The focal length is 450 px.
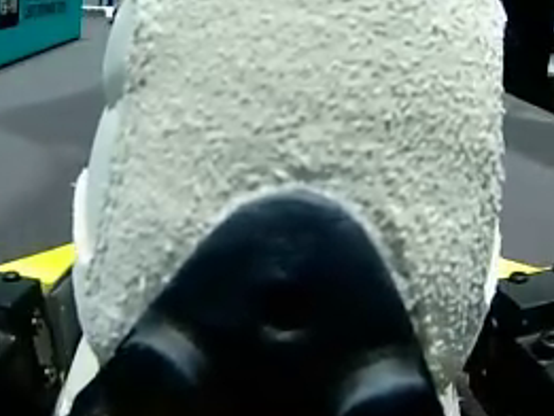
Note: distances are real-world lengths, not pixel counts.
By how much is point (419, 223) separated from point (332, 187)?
0.56 inches

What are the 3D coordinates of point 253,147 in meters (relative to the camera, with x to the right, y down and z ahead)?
(-0.003, -0.008, 0.062)

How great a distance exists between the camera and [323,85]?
0.060 m

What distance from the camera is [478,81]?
0.204 ft

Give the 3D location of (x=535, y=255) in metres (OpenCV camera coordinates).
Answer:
(0.112, 0.027, 0.174)

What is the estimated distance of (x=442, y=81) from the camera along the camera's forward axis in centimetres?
6.1

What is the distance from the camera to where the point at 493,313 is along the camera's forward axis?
88 millimetres

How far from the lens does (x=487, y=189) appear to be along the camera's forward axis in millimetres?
66

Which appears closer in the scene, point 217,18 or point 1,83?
point 217,18

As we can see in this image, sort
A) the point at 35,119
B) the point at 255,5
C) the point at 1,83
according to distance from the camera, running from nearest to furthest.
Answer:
the point at 255,5, the point at 35,119, the point at 1,83

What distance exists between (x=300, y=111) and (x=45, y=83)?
0.385 meters

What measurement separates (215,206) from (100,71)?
437mm

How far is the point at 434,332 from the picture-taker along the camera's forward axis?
0.067m

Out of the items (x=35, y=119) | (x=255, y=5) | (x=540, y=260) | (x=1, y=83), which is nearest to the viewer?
(x=255, y=5)

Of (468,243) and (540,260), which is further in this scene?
(540,260)

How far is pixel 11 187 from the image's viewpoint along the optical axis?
0.188 meters

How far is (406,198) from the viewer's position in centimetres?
6.3

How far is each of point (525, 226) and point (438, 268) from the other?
0.165m

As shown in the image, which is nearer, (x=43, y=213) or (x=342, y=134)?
(x=342, y=134)

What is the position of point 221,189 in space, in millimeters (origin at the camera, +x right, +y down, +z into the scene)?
(-8, -2, 62)

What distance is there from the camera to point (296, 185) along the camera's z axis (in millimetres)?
61

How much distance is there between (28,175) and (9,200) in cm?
2.8
